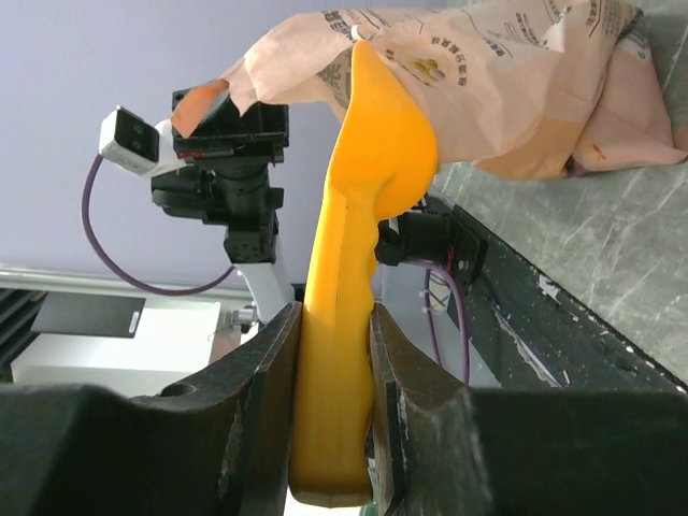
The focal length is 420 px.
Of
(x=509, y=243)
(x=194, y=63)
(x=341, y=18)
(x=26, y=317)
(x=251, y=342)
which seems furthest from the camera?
(x=26, y=317)

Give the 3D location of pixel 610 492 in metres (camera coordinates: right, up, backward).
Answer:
(0.018, -0.016, -0.029)

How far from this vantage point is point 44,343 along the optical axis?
277.5 centimetres

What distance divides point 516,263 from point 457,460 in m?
0.400

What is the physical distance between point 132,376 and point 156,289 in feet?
9.356

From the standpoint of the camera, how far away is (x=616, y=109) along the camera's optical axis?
0.849 feet

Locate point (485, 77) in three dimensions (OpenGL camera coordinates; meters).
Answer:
(0.074, 0.098, -0.232)

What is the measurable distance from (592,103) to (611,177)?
65 millimetres

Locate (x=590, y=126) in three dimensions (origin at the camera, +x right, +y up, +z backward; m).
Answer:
(0.154, 0.084, -0.271)

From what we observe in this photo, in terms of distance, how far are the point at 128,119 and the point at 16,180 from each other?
53.8 centimetres

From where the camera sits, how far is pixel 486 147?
23.7 centimetres

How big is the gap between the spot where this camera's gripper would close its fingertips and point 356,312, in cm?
2.1

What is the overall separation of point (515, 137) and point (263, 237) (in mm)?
328

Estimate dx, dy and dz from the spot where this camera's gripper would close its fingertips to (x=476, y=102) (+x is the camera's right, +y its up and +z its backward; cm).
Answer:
(7.4, 10.3, -8.4)

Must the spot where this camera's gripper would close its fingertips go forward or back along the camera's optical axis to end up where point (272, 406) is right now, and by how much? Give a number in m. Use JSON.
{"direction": "back", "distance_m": 0.065}

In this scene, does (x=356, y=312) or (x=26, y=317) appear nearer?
(x=356, y=312)

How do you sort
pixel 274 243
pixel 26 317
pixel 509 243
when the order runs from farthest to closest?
pixel 26 317, pixel 274 243, pixel 509 243

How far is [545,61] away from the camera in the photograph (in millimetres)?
239

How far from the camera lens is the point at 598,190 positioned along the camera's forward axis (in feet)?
1.012

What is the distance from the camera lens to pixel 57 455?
3.0 centimetres

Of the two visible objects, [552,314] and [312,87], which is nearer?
[312,87]

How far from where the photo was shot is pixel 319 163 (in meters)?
0.794

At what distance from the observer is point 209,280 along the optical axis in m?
0.813

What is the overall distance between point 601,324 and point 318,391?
0.255 m

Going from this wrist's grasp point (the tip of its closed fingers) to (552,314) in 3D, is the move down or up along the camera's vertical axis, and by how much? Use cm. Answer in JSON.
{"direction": "down", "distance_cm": 3.0}

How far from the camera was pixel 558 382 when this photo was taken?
0.326 meters

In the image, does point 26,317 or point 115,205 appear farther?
point 26,317
